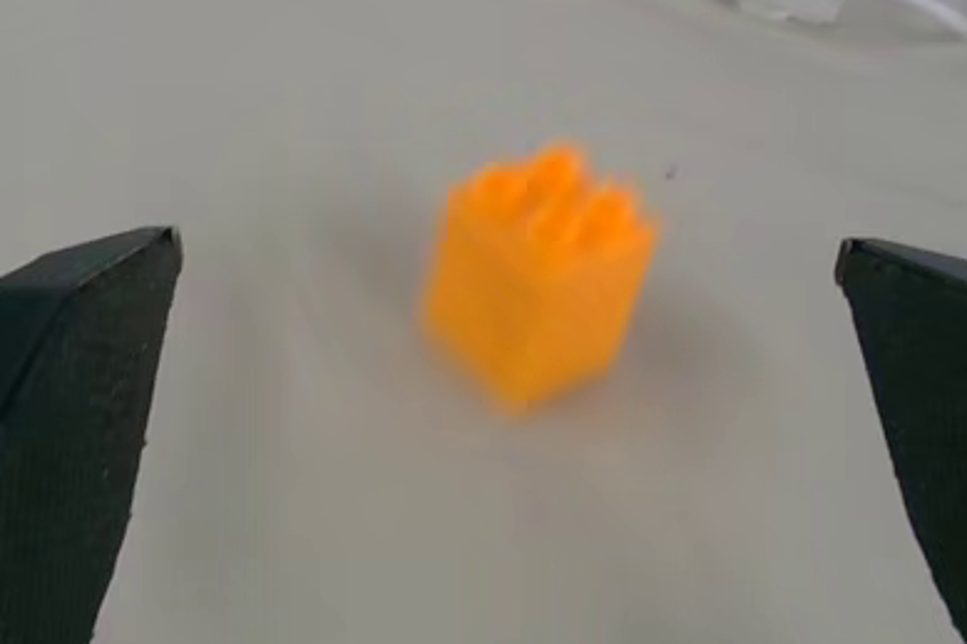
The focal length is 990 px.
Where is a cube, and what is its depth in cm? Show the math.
Pixel: (538, 272)
Edges: (489, 396), (574, 149)
Apparent span = √((574 - 489)² + (396 - 149)²) = 261 px
True span ≈ 5.8 cm
Distance = focal length × true span / apparent span = 990 × 5.8 / 261 = 22.0 cm
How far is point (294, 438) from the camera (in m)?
0.19
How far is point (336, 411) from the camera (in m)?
0.20
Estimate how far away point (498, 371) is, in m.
0.21
